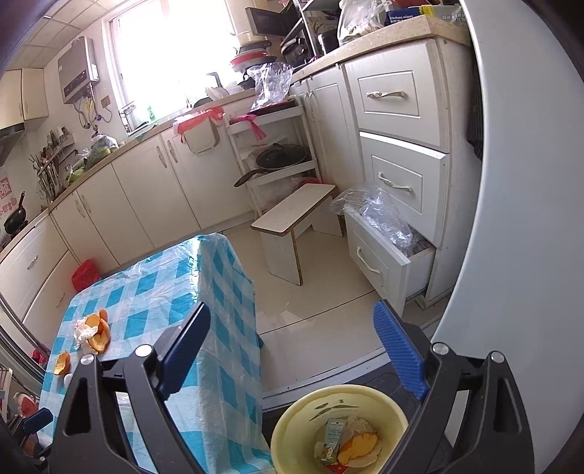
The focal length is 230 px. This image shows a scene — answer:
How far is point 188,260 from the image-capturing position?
16.56 inches

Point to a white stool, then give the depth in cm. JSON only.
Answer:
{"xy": [292, 215], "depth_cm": 81.3}

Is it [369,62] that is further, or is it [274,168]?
[274,168]

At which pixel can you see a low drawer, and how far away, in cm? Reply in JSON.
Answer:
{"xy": [380, 255], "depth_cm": 55.6}

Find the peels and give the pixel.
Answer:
(98,334)

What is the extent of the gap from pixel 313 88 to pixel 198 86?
3.663 ft

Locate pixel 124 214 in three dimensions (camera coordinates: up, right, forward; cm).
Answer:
(19.3, -107.5, 113.9)

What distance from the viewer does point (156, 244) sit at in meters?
1.31

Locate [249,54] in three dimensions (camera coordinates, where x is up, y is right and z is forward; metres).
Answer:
(1.196, -0.267, 1.017)

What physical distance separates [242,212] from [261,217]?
539mm

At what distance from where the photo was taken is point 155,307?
0.33 meters

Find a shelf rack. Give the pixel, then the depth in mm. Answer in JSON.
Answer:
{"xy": [286, 174], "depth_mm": 1047}

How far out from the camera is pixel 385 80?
1.191ft

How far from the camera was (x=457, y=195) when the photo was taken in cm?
36.5

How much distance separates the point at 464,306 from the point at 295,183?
0.94 meters

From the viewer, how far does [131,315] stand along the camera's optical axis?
0.33 m

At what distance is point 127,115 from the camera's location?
1265 mm

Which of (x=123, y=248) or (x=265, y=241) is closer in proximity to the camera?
(x=265, y=241)

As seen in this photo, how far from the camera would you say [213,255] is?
51.7 cm

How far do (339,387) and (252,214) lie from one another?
1.19m

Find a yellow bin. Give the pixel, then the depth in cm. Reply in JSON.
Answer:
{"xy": [292, 427], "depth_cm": 31.0}
